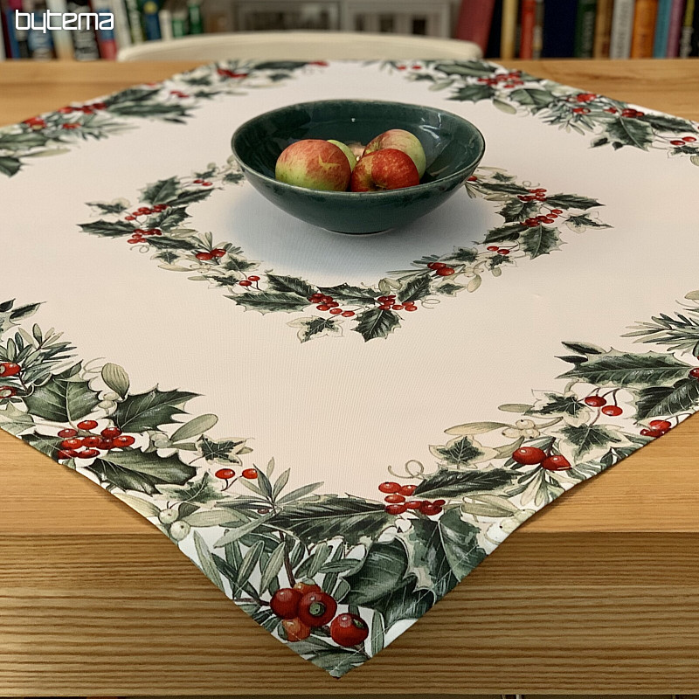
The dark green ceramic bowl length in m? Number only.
0.24
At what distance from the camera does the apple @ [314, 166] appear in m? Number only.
1.15
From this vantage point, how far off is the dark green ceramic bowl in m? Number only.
1.32
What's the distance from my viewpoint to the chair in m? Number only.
1.89
